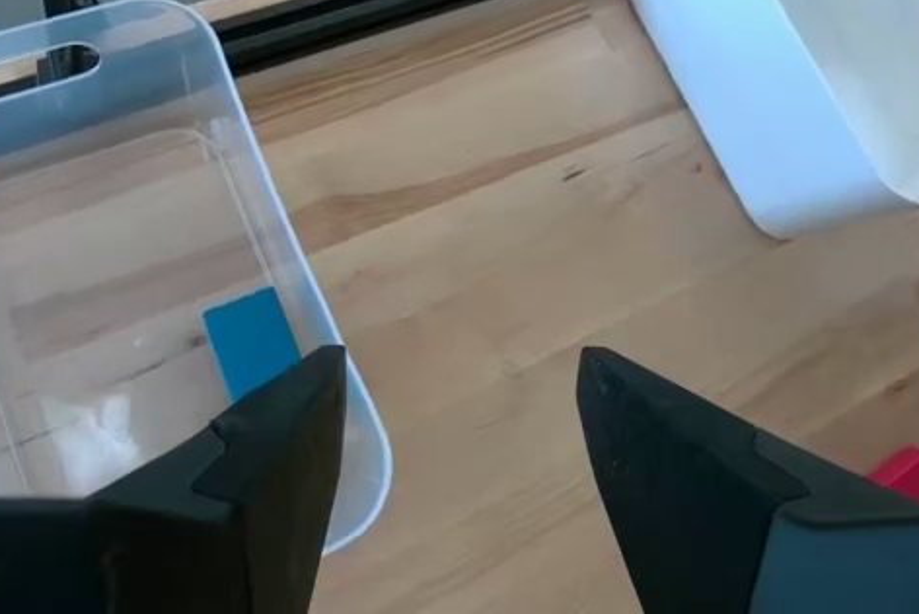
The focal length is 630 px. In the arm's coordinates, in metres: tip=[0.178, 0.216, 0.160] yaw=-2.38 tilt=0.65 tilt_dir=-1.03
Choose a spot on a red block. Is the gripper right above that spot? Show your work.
Red block: pixel (910, 474)
Where the gripper would land: (373, 425)
Error right in the image ≈ 0.257 m
Error up in the image ≈ -0.024 m
Image right, in the arm's axes = (cos(yaw), sin(yaw)) = (cos(-2.38), sin(-2.38)) = (-0.724, -0.690)
Image up, in the arm's axes = (-sin(yaw), cos(yaw)) = (0.690, -0.724)
Move = error right * image right + error up * image up = 0.257 * (-0.724, -0.690) + (-0.024) * (0.690, -0.724) = (-0.203, -0.160) m
Goal = tip + move = (0.178, 0.216) + (-0.203, -0.160) = (-0.025, 0.056) m
Length of the move = sqrt((-0.203)^2 + (-0.160)^2) = 0.258 m
Lined up (within 0.02 m)? 0.258 >= 0.02, so no
